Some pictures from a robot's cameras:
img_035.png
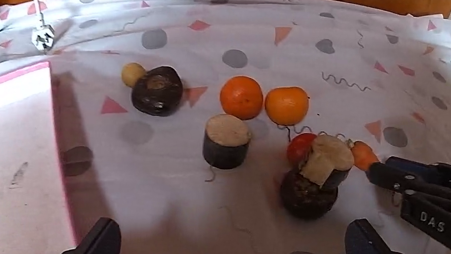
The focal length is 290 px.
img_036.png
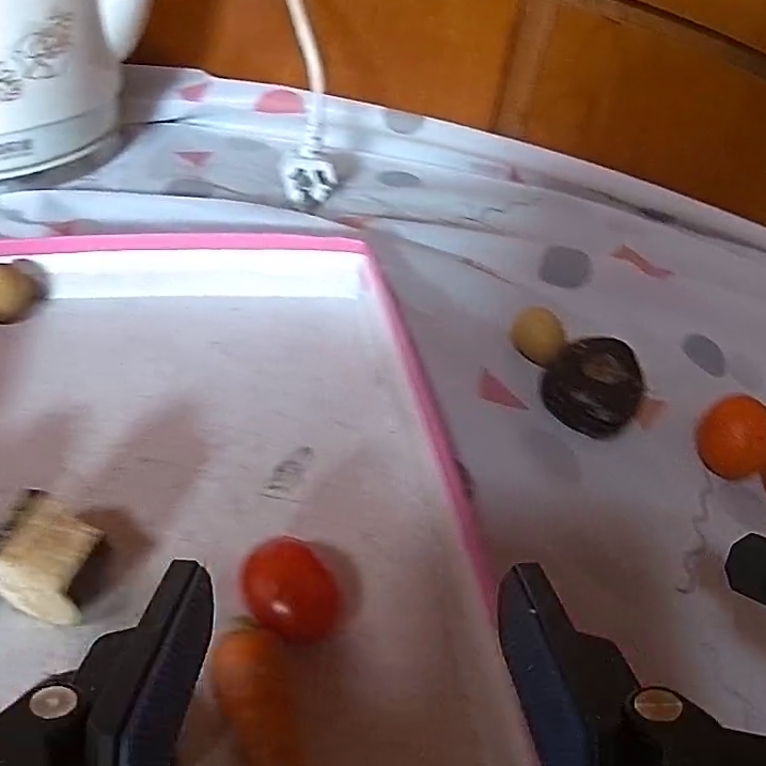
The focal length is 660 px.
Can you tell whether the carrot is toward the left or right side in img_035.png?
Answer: right
